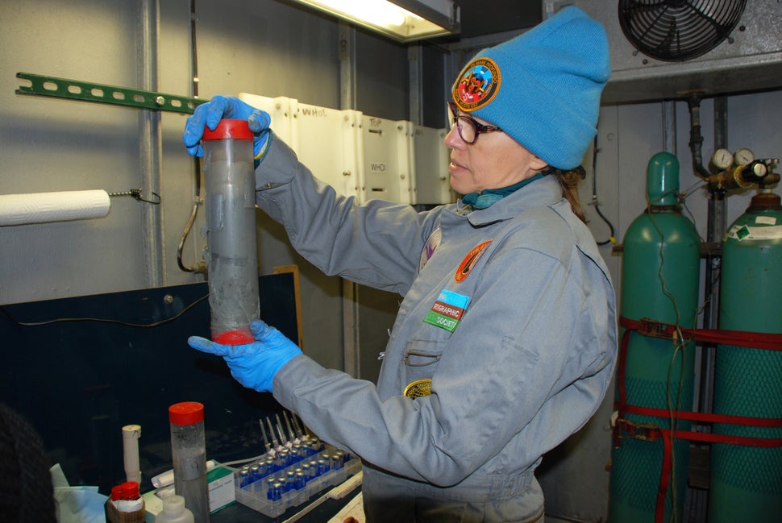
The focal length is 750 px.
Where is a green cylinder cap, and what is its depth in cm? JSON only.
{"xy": [663, 180], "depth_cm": 215.8}
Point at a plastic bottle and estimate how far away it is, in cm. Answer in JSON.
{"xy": [189, 456], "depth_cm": 146.7}
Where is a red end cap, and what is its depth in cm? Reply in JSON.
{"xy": [229, 130], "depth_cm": 117.4}
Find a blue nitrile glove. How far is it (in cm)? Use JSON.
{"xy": [253, 355], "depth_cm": 113.7}
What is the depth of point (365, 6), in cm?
178.6
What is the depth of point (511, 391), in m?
1.046
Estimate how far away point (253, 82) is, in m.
1.855
